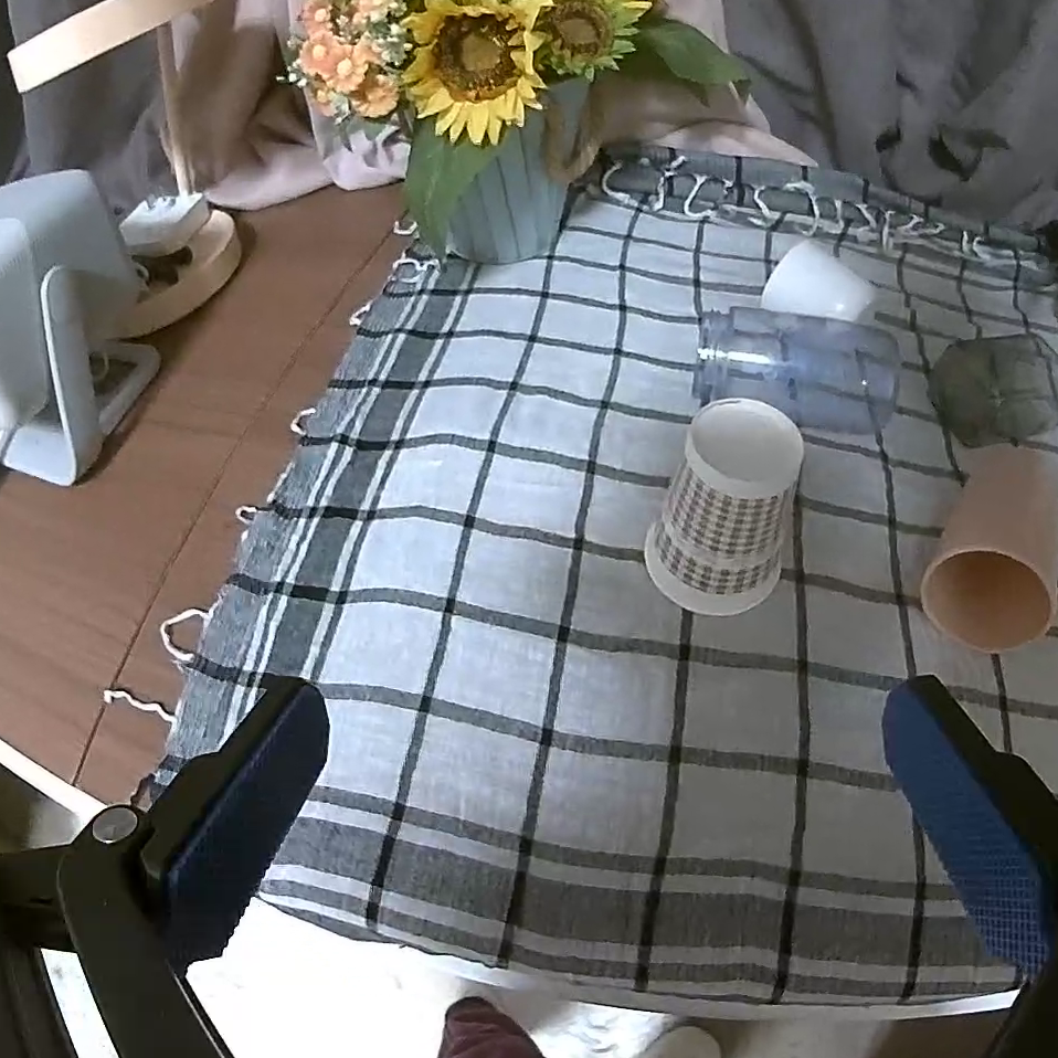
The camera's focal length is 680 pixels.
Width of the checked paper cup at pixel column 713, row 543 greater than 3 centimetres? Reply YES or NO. YES
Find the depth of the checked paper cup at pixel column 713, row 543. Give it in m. I'd estimate 0.303 metres.
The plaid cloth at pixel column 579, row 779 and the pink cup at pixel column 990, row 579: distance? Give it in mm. Roughly 240 millimetres.
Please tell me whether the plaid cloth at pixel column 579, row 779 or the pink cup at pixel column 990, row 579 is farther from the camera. The more distant is the pink cup.
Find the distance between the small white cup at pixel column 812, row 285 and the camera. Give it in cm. 43.1 centimetres, roughly.
